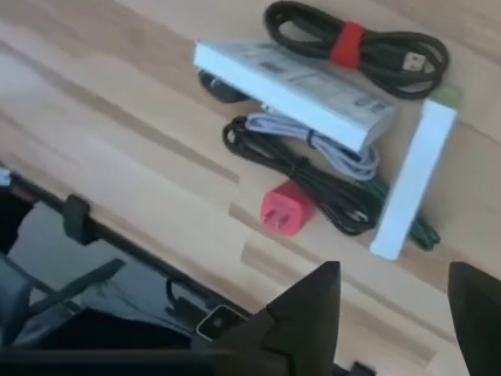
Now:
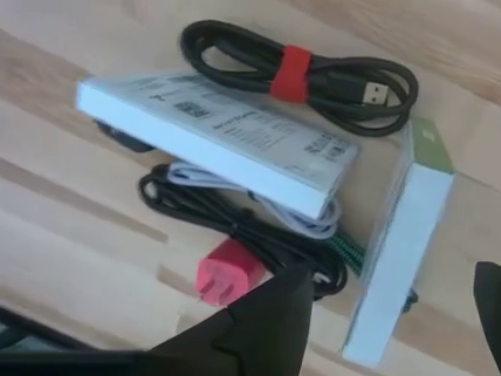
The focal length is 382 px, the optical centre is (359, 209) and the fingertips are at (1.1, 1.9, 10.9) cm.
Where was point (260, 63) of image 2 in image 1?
[324, 35]
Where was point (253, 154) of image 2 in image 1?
[316, 100]
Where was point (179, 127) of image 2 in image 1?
[264, 77]
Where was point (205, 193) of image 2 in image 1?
[273, 142]
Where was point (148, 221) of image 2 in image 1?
[226, 164]
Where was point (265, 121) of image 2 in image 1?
[325, 80]
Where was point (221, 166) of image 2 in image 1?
[292, 108]
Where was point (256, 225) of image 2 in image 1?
[311, 169]
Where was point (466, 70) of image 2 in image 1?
[491, 44]
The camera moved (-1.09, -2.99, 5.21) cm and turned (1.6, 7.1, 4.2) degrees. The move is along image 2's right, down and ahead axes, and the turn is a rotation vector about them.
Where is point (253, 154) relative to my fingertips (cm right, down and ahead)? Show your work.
Same point in image 1: (316, 100)
Lens distortion: small
Without the rotation = (316, 100) rotated by (-1.6, -7.1, -4.2) degrees = (260, 114)
Shift in y = 114 − 154 = -40 px
Pixels from centre = 114 − 209 = -95 px
Depth = (focal length × move down − pixels from centre × move ahead) / shift = (382 × (-2.99) − (-95) × 5.21) / (-40) = (-1142.18 − (-494.95)) / (-40) = -647.23 / (-40) = 16.2 cm
Right of the camera = (x − centre x) × depth / focal length = (253 − 359) × 16.2 / 382 = -4.5 cm
Down from the camera = (y − centre y) × depth / focal length = (154 − 209) × 16.2 / 382 = -2.3 cm
From the fingertips = (right, down, depth) − fingertips = (-4.5, -2.3, 16.2) − (1.1, 1.9, 10.9) = (-5.6, -4.2, 5.3) cm
Is that point where the fingertips would close? no
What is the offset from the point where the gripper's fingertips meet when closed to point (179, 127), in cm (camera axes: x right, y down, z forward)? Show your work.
Same point in image 1: (264, 77)
Lens distortion: small
Without the rotation = (264, 77) rotated by (-1.6, -7.1, -4.2) degrees = (204, 93)
Shift in y = 93 − 127 = -34 px
Pixels from centre = 93 − 209 = -116 px
Depth = (focal length × move down − pixels from centre × move ahead) / shift = (382 × (-2.99) − (-116) × 5.21) / (-34) = (-1142.18 − (-604.36)) / (-34) = -537.82 / (-34) = 15.8 cm
Right of the camera = (x − centre x) × depth / focal length = (179 − 359) × 15.8 / 382 = -7.4 cm
Down from the camera = (y − centre y) × depth / focal length = (127 − 209) × 15.8 / 382 = -3.4 cm
From the fingertips = (right, down, depth) − fingertips = (-7.4, -3.4, 15.8) − (1.1, 1.9, 10.9) = (-8.5, -5.3, 4.9) cm
Is that point where the fingertips would close? no
